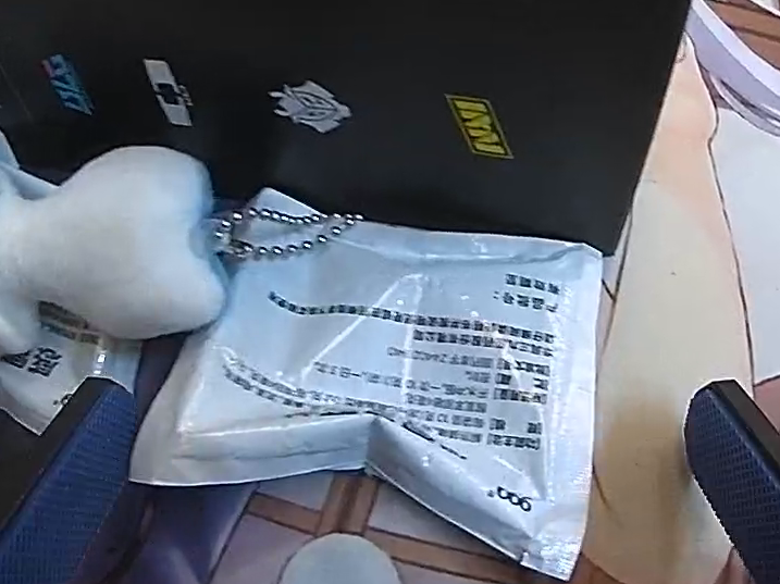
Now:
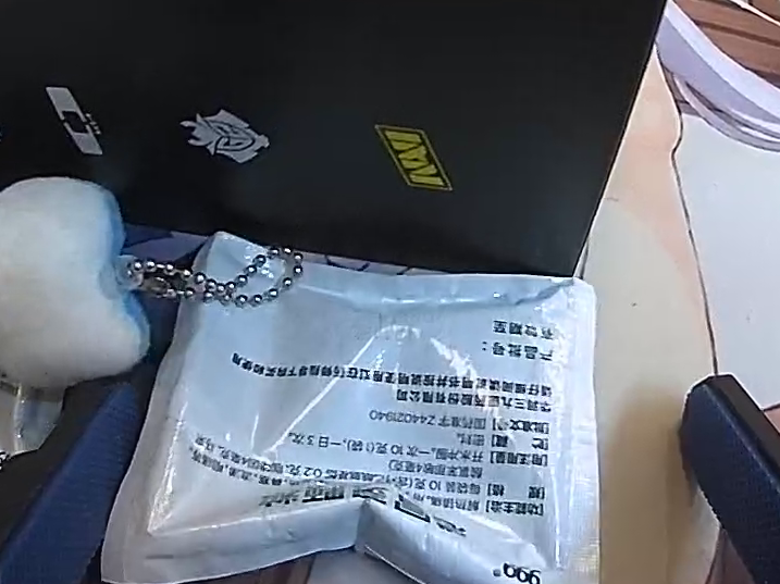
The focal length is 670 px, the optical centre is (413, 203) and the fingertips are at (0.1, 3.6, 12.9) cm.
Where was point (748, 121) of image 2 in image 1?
[778, 115]
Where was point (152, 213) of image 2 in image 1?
[231, 183]
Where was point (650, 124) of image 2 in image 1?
[688, 116]
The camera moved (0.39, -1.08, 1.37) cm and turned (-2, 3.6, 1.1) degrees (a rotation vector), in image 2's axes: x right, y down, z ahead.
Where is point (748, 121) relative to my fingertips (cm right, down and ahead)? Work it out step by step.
In image 1: (778, 115)
Lens distortion: too large to triangulate
Estimated depth ≈ 15.8 cm
Right of the camera ≈ 8.7 cm
Down from the camera ≈ -2.1 cm
Offset = (right, down, depth) - fingertips = (8.7, -2.1, 15.8) - (0.1, 3.6, 12.9) = (8.6, -5.7, 2.9) cm
Would closing now pinch that exact spot? no
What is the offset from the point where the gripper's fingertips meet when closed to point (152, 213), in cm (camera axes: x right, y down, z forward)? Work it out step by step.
In image 1: (231, 183)
Lens distortion: small
Corrected for the turn = (231, 183) rotated by (2, -3.6, -1.1) degrees = (184, 163)
Parallax in y = 163 - 213 = -50 px
Pixels from centre = 163 - 203 = -40 px
Depth = (focal length * move down - pixels from centre * move ahead) / parallax = (670 * (-1.08) - (-40) * 1.37) / (-50) = (-723.6 - (-54.8)) / (-50) = -668.8 / (-50) = 13.4 cm
Right of the camera ≈ -5.5 cm
Down from the camera ≈ 0.2 cm
Offset = (right, down, depth) - fingertips = (-5.5, 0.2, 13.4) - (0.1, 3.6, 12.9) = (-5.6, -3.4, 0.5) cm
Would closing now pinch that exact spot? no
